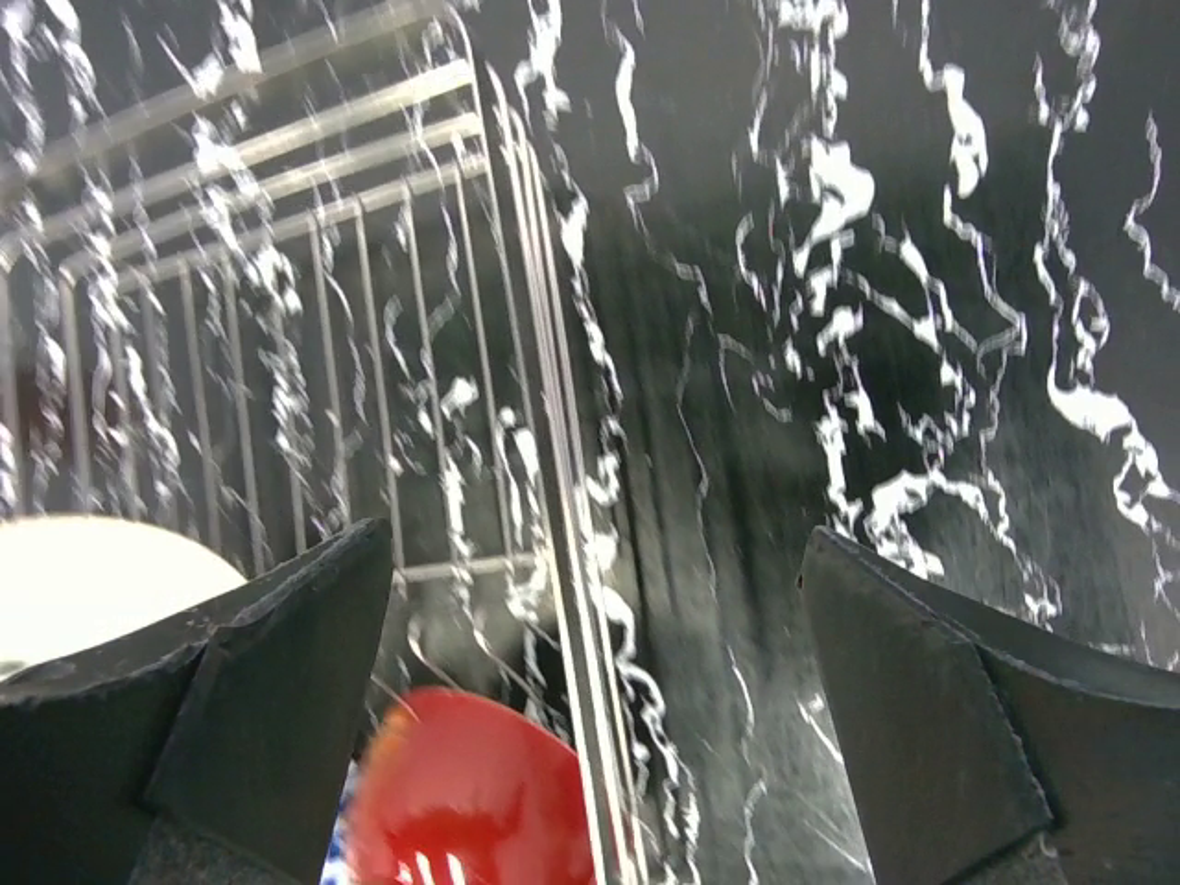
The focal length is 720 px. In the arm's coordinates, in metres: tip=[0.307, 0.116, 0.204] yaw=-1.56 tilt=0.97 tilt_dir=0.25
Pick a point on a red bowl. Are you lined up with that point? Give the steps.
Red bowl: pixel (469, 791)
Spot straight below the gripper: (736, 516)
Error right in the image ≈ -0.081 m
Error up in the image ≈ -0.096 m
Image right, in the arm's axes = (cos(yaw), sin(yaw)) = (cos(-1.56), sin(-1.56)) = (0.011, -1.000)
Image up, in the arm's axes = (-sin(yaw), cos(yaw)) = (1.000, 0.011)
Move = error right × image right + error up × image up = -0.081 × (0.011, -1.000) + (-0.096) × (1.000, 0.011) = (-0.097, 0.080) m
Target = tip + move = (0.307, 0.116) + (-0.097, 0.080) = (0.210, 0.196) m
Length of the move = √((-0.097)² + 0.080²) = 0.126 m
Lined up (within 0.02 m)? 0.126 ≥ 0.02, so no
